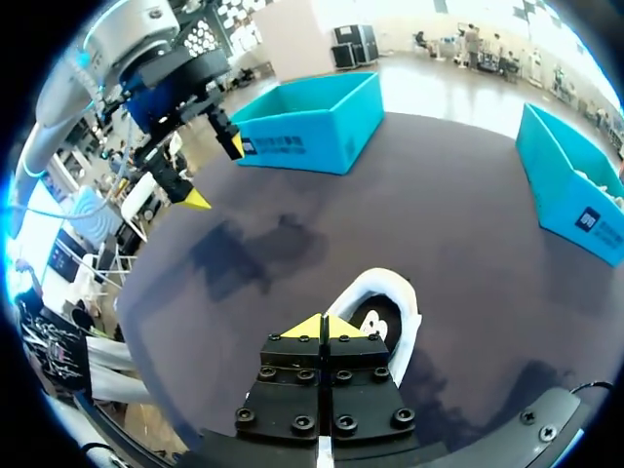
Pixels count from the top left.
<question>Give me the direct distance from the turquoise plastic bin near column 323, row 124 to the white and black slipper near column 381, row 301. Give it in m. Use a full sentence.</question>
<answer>In the real scene, the turquoise plastic bin near column 323, row 124 and the white and black slipper near column 381, row 301 are separated by 0.291 meters, point to point.</answer>
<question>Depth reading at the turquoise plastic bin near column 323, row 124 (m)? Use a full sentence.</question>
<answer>In this image, the depth of the turquoise plastic bin near column 323, row 124 is roughly 0.312 meters.</answer>
